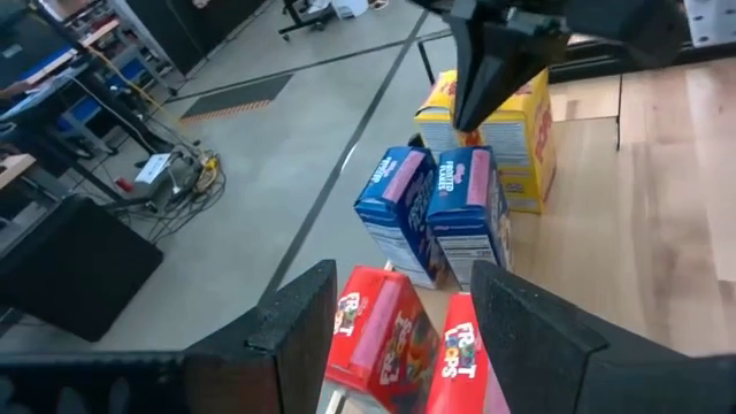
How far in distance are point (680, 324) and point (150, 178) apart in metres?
3.24

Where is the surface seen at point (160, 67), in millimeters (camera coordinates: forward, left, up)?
(4710, 2690, 1829)

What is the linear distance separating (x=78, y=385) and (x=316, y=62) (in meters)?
3.71

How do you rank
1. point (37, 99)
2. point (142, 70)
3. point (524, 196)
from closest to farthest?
point (524, 196), point (37, 99), point (142, 70)

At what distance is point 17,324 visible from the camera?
2436 millimetres

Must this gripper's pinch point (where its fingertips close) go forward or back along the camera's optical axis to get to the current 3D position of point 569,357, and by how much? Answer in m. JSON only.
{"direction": "back", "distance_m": 0.048}

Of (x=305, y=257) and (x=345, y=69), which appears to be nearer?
(x=305, y=257)

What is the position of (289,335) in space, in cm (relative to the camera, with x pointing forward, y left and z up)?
(6.4, 1.4, -2.1)

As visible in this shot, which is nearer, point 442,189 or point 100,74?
point 442,189

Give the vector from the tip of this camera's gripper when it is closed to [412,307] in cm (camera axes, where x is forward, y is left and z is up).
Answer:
(13.7, -1.7, -4.5)

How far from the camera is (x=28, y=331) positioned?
7.665 feet

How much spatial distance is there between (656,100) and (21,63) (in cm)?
315.9

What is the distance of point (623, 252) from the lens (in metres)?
0.35

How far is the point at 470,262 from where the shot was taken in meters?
0.28

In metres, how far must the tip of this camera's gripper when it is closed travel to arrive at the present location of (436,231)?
0.16

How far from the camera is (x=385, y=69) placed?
2800 mm

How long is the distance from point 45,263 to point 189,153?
1.51 metres

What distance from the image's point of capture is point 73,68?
2347mm

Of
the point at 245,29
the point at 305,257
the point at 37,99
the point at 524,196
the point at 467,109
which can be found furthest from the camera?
the point at 245,29

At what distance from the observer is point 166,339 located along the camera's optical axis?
5.868 feet

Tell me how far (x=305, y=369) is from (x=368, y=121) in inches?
94.40

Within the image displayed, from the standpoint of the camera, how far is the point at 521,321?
0.08 metres

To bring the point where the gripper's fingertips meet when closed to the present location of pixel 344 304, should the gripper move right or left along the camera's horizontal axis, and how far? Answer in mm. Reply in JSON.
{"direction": "left", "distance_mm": 27}

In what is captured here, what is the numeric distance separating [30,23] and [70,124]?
1.65 m

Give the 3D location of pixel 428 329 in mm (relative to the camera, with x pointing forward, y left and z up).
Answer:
(274, -42, -88)

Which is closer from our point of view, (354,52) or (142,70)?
(354,52)

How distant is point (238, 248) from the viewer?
204.5 centimetres
